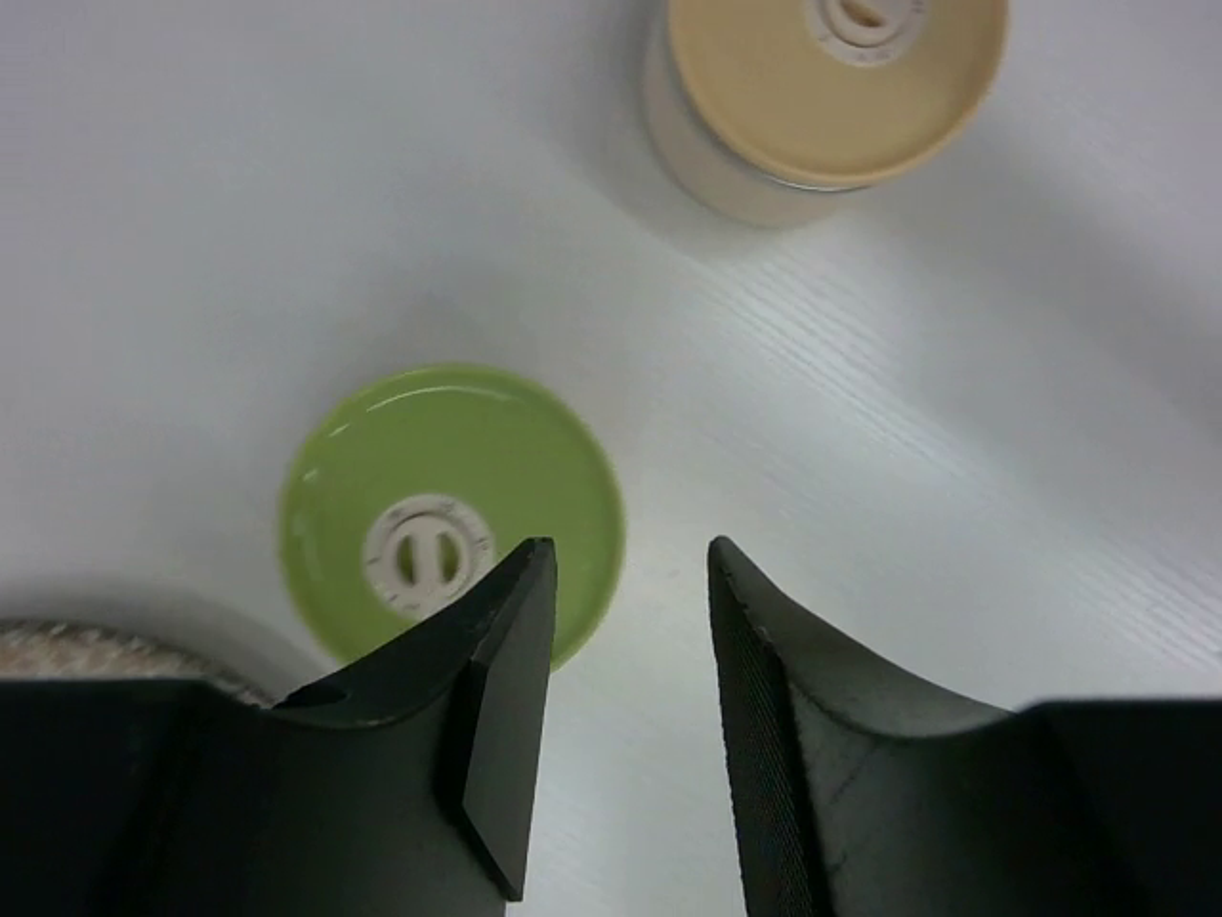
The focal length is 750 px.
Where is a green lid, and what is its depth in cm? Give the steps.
Location: (443, 467)
Endpoints: (281, 511), (623, 517)
Size in pixels = sqrt((623 - 281)^2 + (517 - 511)^2) = 342 px
True size: about 11.2 cm
Depth = focal length * true size / size in pixels = 750 * 11.2 / 342 = 24.6 cm
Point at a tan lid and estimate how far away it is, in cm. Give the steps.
Location: (833, 94)
Endpoints: (688, 93), (986, 93)
Size in pixels = 986 - 688 = 298 px
True size: about 10.2 cm
Depth = focal length * true size / size in pixels = 750 * 10.2 / 298 = 25.7 cm
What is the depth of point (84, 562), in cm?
30.2
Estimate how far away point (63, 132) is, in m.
0.289
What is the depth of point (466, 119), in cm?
30.3
